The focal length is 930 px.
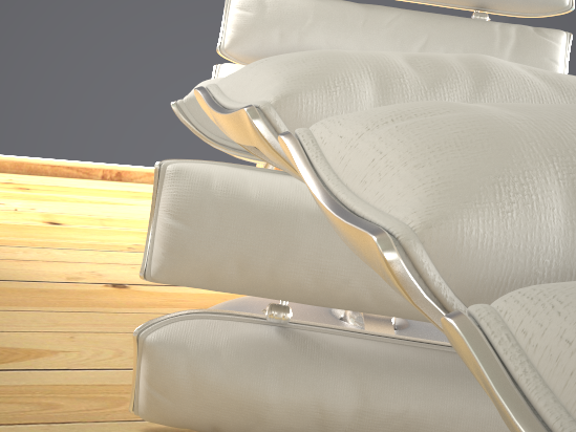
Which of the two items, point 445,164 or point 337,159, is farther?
point 337,159

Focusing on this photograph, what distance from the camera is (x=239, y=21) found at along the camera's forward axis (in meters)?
1.47

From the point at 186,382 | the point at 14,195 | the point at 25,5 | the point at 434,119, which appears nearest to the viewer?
the point at 434,119

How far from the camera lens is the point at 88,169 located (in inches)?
98.9

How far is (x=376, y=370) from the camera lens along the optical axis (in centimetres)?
95

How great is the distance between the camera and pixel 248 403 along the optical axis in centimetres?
94

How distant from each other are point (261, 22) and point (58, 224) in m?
0.71

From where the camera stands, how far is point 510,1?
1.53m

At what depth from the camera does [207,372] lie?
37.0 inches

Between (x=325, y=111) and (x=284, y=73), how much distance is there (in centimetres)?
3

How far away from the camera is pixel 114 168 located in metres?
2.56

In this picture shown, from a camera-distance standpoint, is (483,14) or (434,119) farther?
(483,14)

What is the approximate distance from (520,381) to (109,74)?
2373mm

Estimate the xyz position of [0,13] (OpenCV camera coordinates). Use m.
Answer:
(-0.74, -0.52, 2.34)

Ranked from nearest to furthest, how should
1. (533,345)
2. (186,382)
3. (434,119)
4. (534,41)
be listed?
(533,345), (434,119), (186,382), (534,41)

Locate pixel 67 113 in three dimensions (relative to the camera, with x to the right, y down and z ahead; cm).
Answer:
(-59, -28, 248)

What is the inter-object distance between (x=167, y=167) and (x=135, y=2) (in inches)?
66.4

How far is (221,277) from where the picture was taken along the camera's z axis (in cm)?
90

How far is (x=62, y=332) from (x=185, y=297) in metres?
0.30

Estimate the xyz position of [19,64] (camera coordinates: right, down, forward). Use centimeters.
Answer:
(-70, -40, 239)

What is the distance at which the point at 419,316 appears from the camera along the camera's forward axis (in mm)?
922

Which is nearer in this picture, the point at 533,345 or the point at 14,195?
the point at 533,345

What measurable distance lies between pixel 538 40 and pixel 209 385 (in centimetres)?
85
